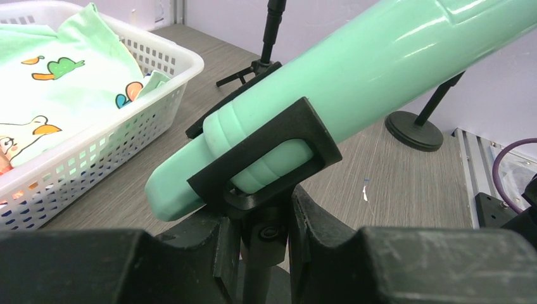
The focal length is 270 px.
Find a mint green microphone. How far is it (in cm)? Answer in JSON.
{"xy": [413, 41], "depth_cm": 7.1}
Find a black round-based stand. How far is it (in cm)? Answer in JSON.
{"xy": [280, 288], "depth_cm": 24.9}
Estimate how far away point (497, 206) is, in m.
0.404
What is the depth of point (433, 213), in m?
0.380
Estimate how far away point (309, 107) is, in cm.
7.3
